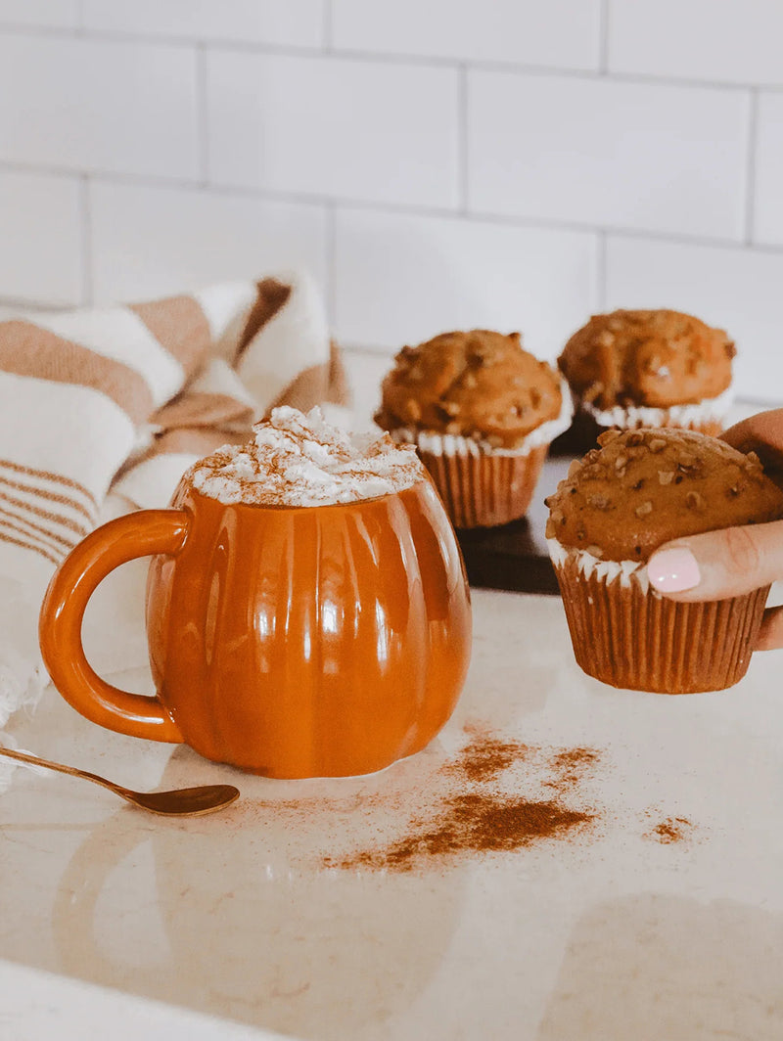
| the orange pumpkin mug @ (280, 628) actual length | 12.5 centimetres. |
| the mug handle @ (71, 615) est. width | 4.3 centimetres. |
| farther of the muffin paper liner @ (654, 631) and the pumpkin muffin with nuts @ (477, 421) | The pumpkin muffin with nuts. |
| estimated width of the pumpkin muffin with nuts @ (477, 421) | 7.8 centimetres. |
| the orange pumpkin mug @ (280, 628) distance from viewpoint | 56.5 centimetres. |
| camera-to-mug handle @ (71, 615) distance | 56.8 centimetres. |
